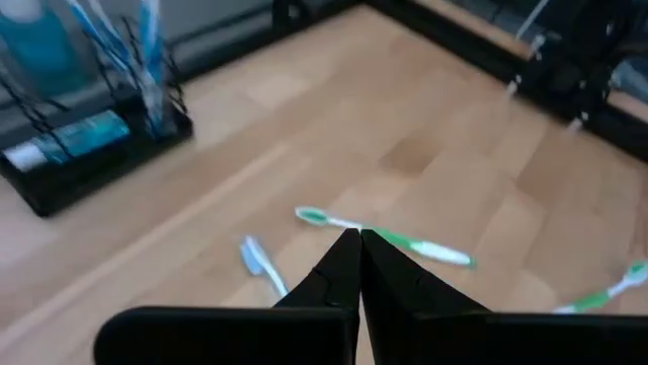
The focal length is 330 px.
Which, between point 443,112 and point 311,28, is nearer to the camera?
point 443,112

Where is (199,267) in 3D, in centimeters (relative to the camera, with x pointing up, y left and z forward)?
(-6.9, 10.8, 27.8)

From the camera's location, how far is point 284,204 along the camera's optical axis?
12.95 inches

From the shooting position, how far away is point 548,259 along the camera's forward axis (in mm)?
344

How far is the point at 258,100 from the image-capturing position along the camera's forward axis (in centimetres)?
41.1

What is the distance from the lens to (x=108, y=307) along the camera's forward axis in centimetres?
24.8

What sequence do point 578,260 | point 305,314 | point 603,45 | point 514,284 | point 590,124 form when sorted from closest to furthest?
point 305,314, point 514,284, point 578,260, point 603,45, point 590,124

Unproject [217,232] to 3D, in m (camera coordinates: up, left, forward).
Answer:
(-0.043, 0.100, 0.299)

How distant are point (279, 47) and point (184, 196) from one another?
284 millimetres

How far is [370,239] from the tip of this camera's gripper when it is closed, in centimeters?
1.4

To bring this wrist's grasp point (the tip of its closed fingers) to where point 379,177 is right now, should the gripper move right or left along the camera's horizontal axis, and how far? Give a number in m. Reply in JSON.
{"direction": "right", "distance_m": 0.049}

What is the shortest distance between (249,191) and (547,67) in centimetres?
48.6

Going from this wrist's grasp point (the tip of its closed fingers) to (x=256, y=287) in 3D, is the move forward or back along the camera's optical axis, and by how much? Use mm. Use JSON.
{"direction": "forward", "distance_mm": 167}

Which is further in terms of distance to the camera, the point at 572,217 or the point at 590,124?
the point at 590,124

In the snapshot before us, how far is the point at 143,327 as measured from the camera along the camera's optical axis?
0.117 ft

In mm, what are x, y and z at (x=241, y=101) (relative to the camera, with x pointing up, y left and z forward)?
(103, 106, 404)

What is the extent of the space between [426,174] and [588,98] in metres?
0.309

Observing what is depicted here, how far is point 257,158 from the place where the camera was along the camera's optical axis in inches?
14.03

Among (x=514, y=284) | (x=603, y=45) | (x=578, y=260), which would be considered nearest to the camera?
(x=514, y=284)

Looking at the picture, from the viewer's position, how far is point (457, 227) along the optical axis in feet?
1.141

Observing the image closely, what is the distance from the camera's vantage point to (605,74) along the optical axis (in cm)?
46.7

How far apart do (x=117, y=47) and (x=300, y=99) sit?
20.6 cm

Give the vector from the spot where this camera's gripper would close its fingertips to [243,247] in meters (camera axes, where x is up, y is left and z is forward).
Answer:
(-0.037, 0.085, 0.184)

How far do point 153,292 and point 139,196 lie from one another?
97mm

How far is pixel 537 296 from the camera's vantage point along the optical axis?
0.315 meters

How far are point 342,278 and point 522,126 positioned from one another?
503mm
